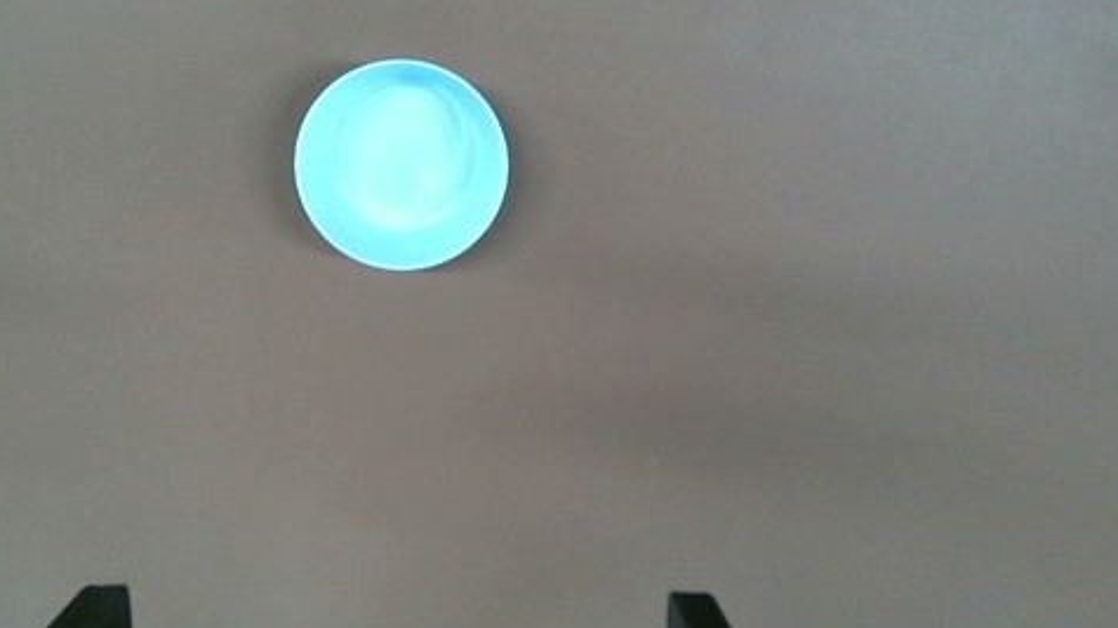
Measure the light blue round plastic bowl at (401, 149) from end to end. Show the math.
Physical span ≈ 12.0 cm
Edge pixels: (295, 164), (507, 164)
Apparent span = 507 - 295 = 212 px
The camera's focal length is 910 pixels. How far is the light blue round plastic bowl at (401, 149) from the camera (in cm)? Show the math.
Distance from the camera = focal length · physical span / apparent span = 910 · 12.0 / 212 = 51.5 cm
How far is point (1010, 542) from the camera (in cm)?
64.4
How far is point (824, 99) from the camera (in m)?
0.551
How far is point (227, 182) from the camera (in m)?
0.554
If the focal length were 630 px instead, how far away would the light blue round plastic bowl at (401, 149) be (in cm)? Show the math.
Distance from the camera = focal length · physical span / apparent span = 630 · 12.0 / 212 = 35.7 cm
